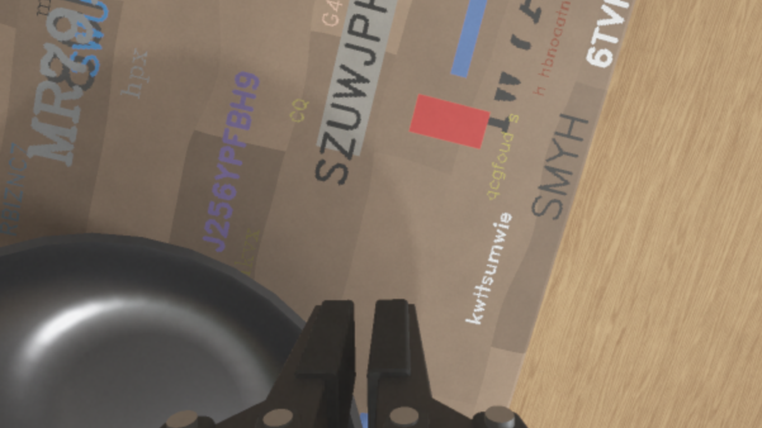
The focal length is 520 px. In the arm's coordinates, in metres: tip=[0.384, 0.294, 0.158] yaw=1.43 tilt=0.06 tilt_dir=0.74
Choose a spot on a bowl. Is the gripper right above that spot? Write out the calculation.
Bowl: pixel (131, 347)
Going straight down, the gripper lands at: (369, 242)
Gap right in the image ≈ -0.099 m
Gap up in the image ≈ -0.041 m
Image right, in the arm's axes = (cos(yaw), sin(yaw)) = (cos(1.43), sin(1.43)) = (0.140, 0.990)
Image up, in the arm's axes = (-sin(yaw), cos(yaw)) = (-0.990, 0.140)
Move = gap right * image right + gap up * image up = -0.099 * (0.140, 0.990) + (-0.041) * (-0.990, 0.140) = (0.027, -0.104) m
Goal = tip + move = (0.384, 0.294) + (0.027, -0.104) = (0.411, 0.190) m
Length of the move = sqrt(0.027^2 + (-0.104)^2) = 0.107 m
Lined up (within 0.02 m)? 0.107 >= 0.02, so no
